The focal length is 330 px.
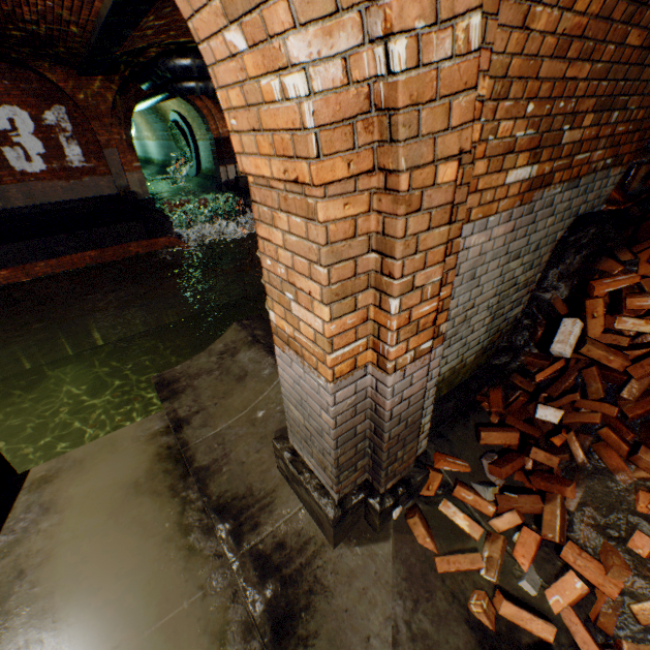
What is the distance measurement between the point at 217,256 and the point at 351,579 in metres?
13.8

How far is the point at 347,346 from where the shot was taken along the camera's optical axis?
175 cm

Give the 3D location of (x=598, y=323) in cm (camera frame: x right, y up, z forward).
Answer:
(217, 1, 264)

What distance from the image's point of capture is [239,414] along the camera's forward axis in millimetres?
3627

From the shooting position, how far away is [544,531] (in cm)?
238

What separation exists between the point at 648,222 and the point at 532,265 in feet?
3.16

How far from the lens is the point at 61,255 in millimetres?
10936

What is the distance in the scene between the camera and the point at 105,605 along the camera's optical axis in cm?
237

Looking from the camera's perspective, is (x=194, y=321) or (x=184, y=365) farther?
(x=194, y=321)

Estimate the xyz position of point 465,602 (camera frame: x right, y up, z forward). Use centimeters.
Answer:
(92, -182, 216)

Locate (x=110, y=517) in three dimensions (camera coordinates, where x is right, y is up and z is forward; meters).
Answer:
(-1.91, -1.71, 2.92)

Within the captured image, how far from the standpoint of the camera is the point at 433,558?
7.65ft

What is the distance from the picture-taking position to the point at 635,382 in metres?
2.41

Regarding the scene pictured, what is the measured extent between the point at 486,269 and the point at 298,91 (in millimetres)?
1995

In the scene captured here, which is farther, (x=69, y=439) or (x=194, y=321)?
(x=194, y=321)

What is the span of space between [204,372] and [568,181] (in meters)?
4.31

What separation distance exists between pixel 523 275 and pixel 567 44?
1656mm

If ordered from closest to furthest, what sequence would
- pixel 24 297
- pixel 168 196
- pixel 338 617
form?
pixel 338 617
pixel 24 297
pixel 168 196

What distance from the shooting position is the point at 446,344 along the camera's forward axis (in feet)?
8.76

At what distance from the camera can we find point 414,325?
69.1 inches

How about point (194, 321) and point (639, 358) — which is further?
point (194, 321)

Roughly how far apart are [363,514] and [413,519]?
1.23 ft

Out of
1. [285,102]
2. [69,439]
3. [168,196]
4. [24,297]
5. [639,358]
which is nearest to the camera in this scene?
[285,102]
